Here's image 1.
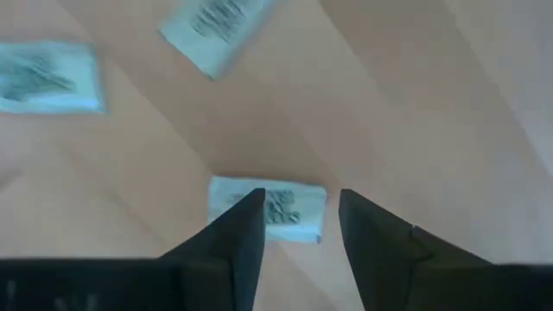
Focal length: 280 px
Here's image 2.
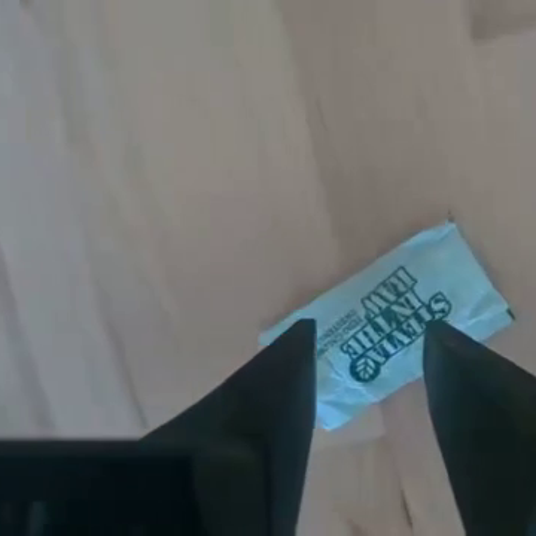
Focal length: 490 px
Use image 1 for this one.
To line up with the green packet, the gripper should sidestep left.
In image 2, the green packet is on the right.
